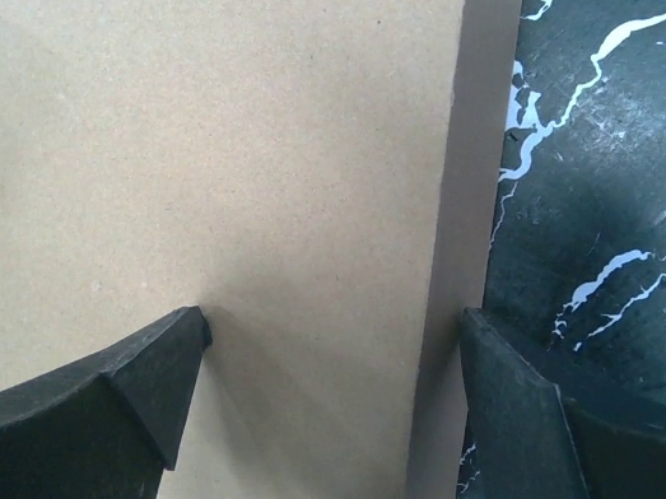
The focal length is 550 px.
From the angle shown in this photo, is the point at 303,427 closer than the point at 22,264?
Yes

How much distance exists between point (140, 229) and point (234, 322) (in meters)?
0.039

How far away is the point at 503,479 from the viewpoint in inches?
4.28

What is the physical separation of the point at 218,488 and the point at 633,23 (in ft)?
0.562

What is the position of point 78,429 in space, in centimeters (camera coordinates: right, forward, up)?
(-3.8, 8.4, -2.7)

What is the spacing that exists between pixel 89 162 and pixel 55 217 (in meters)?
0.023

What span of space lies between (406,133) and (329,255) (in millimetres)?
33

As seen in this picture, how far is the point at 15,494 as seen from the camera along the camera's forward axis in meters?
0.069

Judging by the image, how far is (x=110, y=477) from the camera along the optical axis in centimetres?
9.5

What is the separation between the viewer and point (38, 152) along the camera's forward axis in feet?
0.565

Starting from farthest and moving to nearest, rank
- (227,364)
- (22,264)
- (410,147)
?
(22,264), (227,364), (410,147)

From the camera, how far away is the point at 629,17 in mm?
149

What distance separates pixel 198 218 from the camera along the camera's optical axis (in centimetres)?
14.6

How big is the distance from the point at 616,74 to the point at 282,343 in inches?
4.66

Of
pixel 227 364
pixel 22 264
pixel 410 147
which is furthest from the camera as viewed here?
pixel 22 264

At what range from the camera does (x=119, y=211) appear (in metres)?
0.159

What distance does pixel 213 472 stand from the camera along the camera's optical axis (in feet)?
0.495

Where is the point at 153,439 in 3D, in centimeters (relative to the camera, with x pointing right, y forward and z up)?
(-3.7, 11.4, -3.9)

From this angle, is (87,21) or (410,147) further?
(87,21)

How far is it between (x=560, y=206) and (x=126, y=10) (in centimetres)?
13.4

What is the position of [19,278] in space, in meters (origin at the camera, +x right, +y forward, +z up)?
(-0.101, 0.182, -0.009)

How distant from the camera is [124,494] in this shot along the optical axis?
0.331 feet
